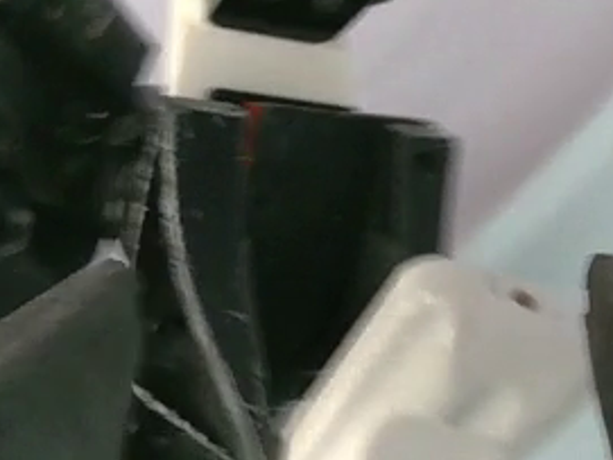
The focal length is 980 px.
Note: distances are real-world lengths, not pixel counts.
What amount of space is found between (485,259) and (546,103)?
0.168m

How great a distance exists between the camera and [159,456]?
0.260 m

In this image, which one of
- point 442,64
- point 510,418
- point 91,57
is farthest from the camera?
point 442,64

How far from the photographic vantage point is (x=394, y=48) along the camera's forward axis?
2.586 ft

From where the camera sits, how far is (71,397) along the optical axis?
117mm

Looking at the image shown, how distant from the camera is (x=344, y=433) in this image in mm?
205

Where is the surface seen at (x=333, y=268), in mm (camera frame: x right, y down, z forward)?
(9, 11, 287)

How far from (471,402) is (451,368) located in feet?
0.034

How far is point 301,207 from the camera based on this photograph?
0.905ft

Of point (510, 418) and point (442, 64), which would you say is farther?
point (442, 64)

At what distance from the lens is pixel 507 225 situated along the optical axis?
0.781 m

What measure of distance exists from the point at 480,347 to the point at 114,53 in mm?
181

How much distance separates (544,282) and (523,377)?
0.538 m

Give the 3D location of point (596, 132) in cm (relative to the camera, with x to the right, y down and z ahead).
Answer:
(23.5, -7.9, 76.9)

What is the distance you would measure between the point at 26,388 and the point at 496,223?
2.350 feet

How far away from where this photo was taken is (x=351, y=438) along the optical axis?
204 millimetres

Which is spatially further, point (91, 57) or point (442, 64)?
point (442, 64)

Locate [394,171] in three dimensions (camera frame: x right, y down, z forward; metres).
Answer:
(0.026, -0.017, 0.275)

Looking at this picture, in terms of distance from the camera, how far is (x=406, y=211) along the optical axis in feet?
0.895

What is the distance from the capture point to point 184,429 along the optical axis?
0.822 feet

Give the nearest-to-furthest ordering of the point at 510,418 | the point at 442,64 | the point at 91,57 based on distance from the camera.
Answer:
the point at 510,418, the point at 91,57, the point at 442,64
